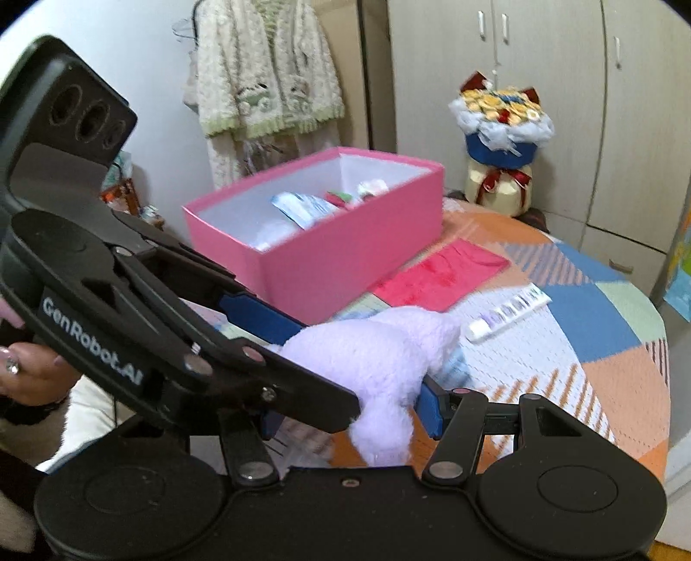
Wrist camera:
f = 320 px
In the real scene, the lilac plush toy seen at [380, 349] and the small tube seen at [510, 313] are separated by 23 centimeters, point to point.
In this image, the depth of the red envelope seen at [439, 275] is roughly 37 centimeters.
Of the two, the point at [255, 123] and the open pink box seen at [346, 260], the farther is the point at [255, 123].
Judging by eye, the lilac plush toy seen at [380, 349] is 13 centimeters from the camera.
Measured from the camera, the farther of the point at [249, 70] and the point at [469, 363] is the point at [249, 70].
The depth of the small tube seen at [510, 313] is 30 centimeters.
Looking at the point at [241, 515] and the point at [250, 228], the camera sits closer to the point at [241, 515].
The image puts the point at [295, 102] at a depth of 99 centimeters.
